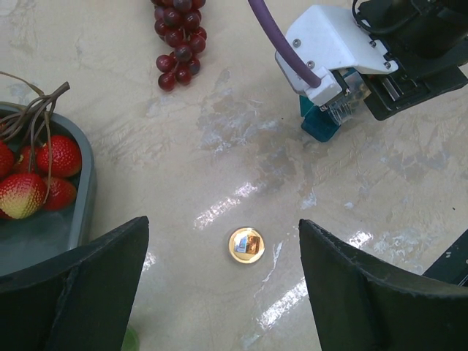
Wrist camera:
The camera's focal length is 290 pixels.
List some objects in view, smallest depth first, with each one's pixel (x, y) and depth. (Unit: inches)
red strawberry: [6, 156], 9.2 in
red strawberry: [21, 195], 9.3 in
red strawberry: [66, 161], 10.4 in
red strawberry: [21, 165], 10.6 in
red strawberry: [62, 193], 10.8 in
gray plastic bin: [35, 239], 11.5 in
gold round token: [246, 244], 11.6 in
red grape bunch: [178, 23], 12.7 in

